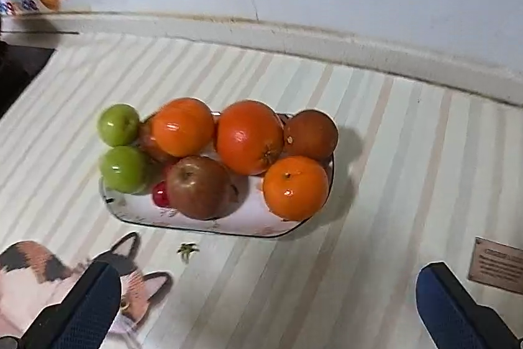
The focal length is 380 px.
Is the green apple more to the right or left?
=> left
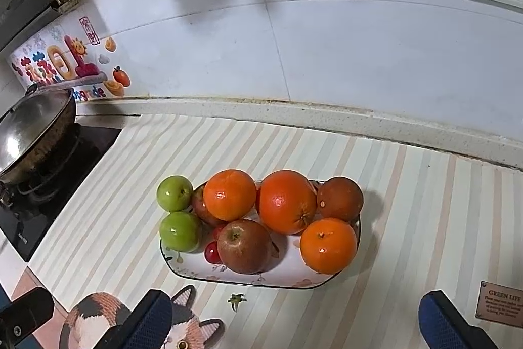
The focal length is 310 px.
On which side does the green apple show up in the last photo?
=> left
